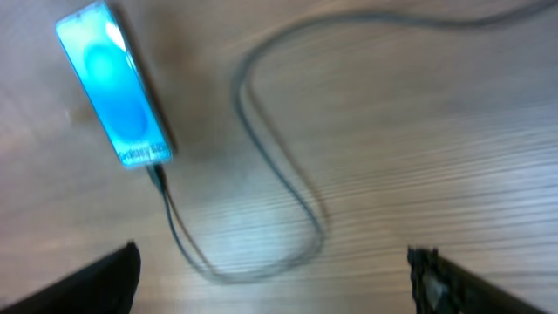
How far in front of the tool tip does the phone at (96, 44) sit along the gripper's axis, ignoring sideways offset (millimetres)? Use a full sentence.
The along-axis distance from the fingertips to the phone at (96, 44) works out to 193 millimetres.

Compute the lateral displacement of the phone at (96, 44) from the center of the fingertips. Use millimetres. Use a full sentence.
The side offset from the fingertips to the phone at (96, 44) works out to 160 millimetres to the left.

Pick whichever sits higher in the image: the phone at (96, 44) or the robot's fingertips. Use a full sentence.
The phone at (96, 44) is higher in the image.

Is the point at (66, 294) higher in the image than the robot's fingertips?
No.

